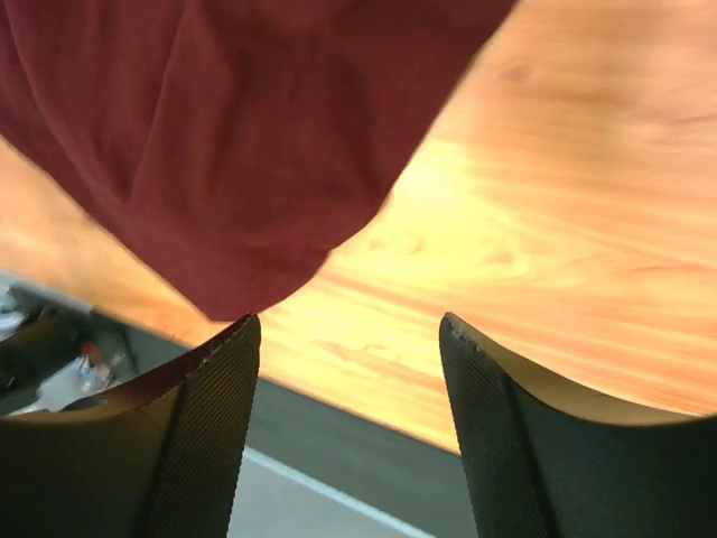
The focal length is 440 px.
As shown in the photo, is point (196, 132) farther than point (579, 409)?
Yes

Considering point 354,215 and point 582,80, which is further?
point 354,215

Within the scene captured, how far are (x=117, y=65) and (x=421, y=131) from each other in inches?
7.90

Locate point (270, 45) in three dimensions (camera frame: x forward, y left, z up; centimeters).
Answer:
(21.4, 4.1, 11.0)

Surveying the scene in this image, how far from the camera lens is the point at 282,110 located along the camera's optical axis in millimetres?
226

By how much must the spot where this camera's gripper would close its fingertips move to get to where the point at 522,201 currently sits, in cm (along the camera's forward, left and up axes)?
(6.1, -8.3, 5.2)

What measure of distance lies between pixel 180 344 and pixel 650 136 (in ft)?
1.326

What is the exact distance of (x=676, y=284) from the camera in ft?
0.645

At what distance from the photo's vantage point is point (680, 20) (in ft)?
0.503

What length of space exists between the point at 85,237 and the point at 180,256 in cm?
15.5

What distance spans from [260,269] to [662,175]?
23.1 centimetres

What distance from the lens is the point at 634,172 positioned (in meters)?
0.182

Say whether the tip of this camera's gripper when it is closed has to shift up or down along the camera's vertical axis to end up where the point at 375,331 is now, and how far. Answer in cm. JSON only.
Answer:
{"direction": "down", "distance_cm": 2.3}

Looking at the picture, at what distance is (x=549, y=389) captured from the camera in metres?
0.084

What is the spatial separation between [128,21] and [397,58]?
0.553 ft

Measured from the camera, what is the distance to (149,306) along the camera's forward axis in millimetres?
417

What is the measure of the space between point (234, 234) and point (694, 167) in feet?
0.799

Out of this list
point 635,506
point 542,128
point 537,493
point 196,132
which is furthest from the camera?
point 196,132

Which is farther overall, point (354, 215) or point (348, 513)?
point (348, 513)

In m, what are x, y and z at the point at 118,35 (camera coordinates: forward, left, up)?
(0.260, 0.143, 0.140)

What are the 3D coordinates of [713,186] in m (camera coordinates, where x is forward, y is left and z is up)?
(0.173, -0.145, 0.032)

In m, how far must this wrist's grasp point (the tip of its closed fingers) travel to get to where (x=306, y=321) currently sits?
0.179

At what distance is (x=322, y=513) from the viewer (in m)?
0.469

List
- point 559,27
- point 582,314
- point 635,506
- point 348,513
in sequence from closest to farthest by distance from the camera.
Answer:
1. point 635,506
2. point 559,27
3. point 582,314
4. point 348,513

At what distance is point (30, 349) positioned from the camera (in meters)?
0.448

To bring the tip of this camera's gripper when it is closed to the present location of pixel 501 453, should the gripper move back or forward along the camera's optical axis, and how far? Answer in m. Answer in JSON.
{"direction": "back", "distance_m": 0.058}

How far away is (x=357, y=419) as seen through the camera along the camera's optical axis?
354mm
